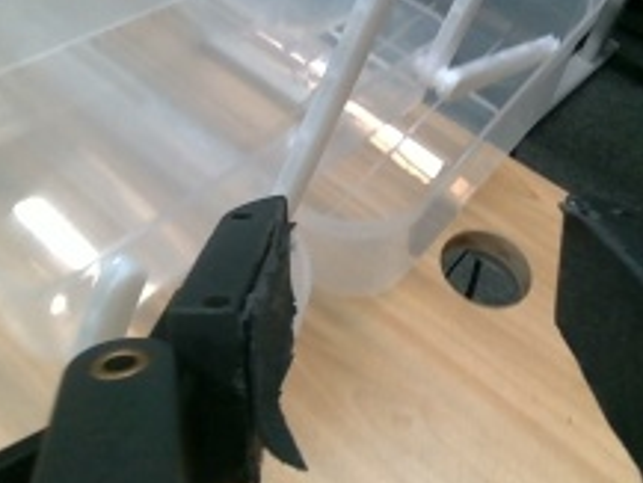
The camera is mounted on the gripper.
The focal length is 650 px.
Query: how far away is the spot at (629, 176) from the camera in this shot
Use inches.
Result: 53.0 inches
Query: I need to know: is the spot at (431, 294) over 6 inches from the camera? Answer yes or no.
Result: yes
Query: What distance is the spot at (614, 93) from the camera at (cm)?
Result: 151.7 centimeters
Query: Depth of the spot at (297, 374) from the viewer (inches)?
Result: 11.2 inches
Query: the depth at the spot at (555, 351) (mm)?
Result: 305 millimeters
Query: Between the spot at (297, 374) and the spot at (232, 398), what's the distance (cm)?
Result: 21.5 centimeters
